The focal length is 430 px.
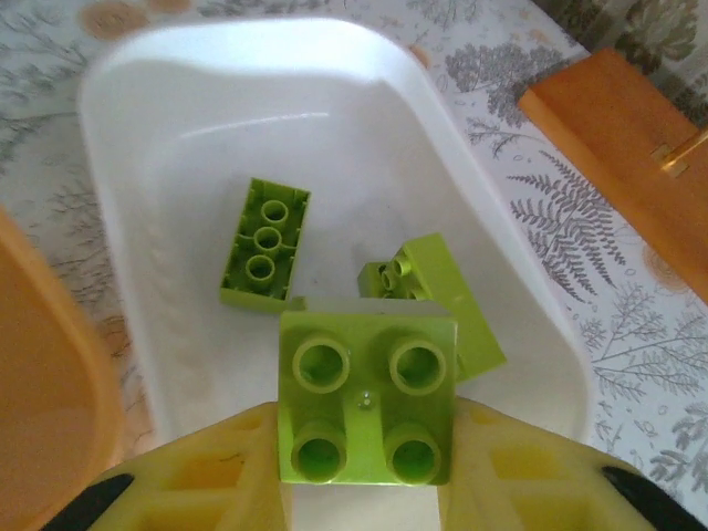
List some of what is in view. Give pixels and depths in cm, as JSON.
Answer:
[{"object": "shallow white plastic tray", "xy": [167, 221], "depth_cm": 22.3}, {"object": "square lime green plastic brick", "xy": [367, 404], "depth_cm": 7.6}]

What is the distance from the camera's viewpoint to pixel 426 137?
232 mm

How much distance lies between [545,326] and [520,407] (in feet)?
0.132

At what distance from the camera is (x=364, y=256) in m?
0.245

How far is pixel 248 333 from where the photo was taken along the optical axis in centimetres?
21.1

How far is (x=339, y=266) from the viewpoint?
0.238 metres

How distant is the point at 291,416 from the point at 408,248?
12.0cm

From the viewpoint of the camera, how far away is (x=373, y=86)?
0.250m

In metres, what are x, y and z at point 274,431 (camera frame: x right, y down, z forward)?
(-0.015, 0.030, 0.078)

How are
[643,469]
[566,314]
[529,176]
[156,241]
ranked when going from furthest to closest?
[529,176]
[643,469]
[156,241]
[566,314]

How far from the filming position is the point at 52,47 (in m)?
0.256

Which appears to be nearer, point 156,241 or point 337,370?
point 337,370

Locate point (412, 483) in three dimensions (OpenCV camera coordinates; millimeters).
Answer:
(9, 38, 74)

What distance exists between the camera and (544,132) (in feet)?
1.074

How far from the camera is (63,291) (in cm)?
14.1

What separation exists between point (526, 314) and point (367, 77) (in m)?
0.157

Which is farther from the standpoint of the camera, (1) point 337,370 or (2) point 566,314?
(2) point 566,314

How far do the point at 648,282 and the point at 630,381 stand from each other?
0.077m
